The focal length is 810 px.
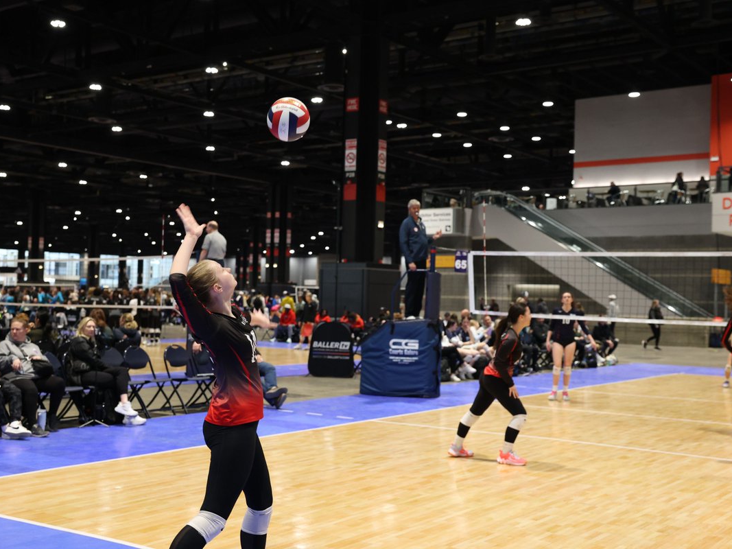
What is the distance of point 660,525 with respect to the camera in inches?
218

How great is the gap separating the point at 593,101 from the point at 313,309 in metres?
11.4

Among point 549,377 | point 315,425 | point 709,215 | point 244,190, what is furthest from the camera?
point 244,190

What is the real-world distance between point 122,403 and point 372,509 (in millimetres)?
4424

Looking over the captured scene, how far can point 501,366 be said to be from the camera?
742cm

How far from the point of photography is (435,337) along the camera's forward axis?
1234 cm

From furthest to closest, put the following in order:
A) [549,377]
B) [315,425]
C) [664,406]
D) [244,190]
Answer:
[244,190], [549,377], [664,406], [315,425]

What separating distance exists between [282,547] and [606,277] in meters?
21.8

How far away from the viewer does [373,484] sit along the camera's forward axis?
21.7 ft

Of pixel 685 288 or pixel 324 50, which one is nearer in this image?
pixel 324 50

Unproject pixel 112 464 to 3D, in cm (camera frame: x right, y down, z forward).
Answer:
(-224, 168, 717)

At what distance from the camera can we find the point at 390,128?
95.0ft

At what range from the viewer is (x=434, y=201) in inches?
1117

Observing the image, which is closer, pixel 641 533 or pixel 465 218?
pixel 641 533

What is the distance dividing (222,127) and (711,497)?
2736 cm

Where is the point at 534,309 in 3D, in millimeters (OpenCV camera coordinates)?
(4776, 984, 22835)

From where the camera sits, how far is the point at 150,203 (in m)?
47.8

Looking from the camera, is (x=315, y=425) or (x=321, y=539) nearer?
(x=321, y=539)

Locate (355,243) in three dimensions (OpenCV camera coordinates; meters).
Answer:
(-0.22, -0.63, 16.27)

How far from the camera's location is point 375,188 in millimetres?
16155

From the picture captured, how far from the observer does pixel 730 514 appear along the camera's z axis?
586 centimetres

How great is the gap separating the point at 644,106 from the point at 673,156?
1.89 metres

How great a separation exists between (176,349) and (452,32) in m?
12.4
